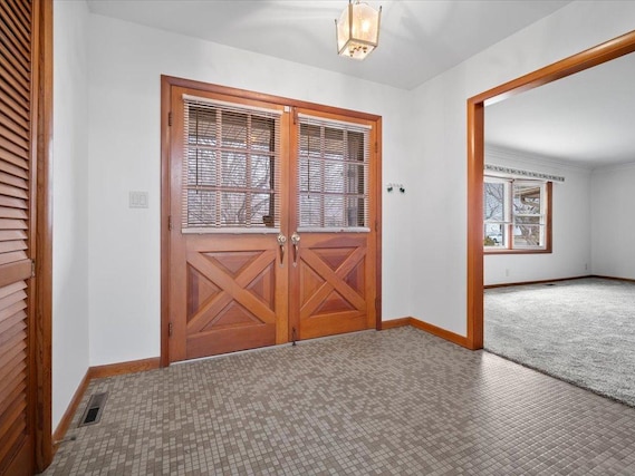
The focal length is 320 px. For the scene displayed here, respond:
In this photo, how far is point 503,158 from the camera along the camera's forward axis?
6.08 m

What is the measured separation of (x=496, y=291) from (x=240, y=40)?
216 inches

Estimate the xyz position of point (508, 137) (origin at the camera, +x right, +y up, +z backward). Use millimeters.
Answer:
(3185, 1675, -5276)

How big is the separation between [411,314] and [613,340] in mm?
1855

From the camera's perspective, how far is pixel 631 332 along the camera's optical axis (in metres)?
3.26

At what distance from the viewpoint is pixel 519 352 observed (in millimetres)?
2692

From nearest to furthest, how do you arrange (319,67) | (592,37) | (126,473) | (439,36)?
(126,473)
(592,37)
(439,36)
(319,67)

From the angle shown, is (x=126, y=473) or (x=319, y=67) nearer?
(x=126, y=473)

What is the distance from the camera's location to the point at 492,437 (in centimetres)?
158

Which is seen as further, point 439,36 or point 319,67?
point 319,67

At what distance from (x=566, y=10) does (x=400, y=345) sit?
2764 millimetres

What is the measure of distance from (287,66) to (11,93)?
7.18 ft

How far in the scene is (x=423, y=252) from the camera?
3.33m

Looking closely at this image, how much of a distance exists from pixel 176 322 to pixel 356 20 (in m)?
2.36

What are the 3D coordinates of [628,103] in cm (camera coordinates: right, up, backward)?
(372, 161, -377)

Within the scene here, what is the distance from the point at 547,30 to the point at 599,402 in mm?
2488

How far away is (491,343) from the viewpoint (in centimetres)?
292

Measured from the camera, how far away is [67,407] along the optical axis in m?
1.70

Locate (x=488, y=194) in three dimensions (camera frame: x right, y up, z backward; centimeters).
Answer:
(337, 86, -624)

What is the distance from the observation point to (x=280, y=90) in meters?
2.84

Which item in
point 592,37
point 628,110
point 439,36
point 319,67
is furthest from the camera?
point 628,110

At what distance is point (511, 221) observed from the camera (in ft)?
20.9
